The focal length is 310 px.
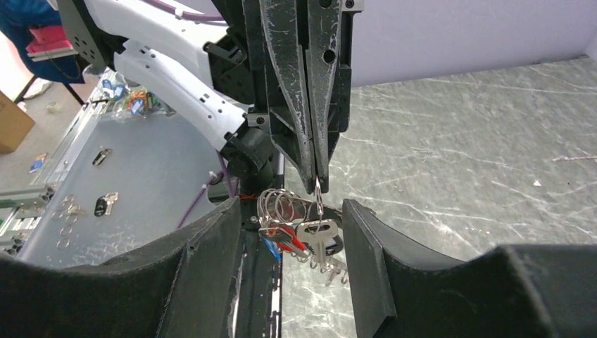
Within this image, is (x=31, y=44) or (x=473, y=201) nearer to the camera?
(x=473, y=201)

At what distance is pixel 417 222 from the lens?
497 millimetres

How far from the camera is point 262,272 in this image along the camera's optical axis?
479mm

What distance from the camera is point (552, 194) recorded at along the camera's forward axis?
492mm

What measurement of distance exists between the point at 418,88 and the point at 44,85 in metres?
3.325

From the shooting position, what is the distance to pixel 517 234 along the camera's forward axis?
0.460 m

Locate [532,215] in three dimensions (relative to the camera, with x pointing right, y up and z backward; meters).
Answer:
(0.360, -0.075, -0.476)

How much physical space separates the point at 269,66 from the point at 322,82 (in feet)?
0.144

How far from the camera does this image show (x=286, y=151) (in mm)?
210

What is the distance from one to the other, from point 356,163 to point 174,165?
15.09 inches

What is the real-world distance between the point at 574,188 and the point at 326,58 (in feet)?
1.753

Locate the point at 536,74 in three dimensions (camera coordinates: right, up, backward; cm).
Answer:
(52.0, 20.7, -67.7)

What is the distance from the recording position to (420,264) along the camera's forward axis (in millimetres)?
66

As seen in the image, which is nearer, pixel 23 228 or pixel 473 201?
pixel 473 201

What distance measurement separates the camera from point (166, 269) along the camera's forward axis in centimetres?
6.9

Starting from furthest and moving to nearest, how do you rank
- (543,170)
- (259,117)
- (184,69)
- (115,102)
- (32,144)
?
(32,144), (115,102), (543,170), (184,69), (259,117)

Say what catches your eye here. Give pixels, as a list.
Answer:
- thin wire ring (318,203)

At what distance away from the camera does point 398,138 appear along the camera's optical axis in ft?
2.022
